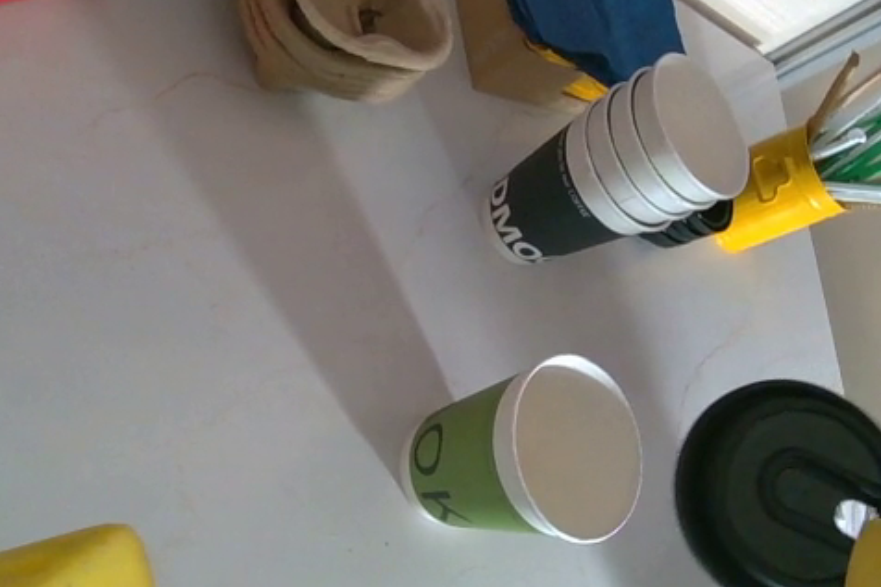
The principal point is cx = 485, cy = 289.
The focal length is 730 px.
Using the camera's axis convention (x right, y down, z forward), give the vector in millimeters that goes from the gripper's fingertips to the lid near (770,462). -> (101, 27, 168)
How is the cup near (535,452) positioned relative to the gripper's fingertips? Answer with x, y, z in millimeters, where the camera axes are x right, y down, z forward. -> (22, 42, 248)
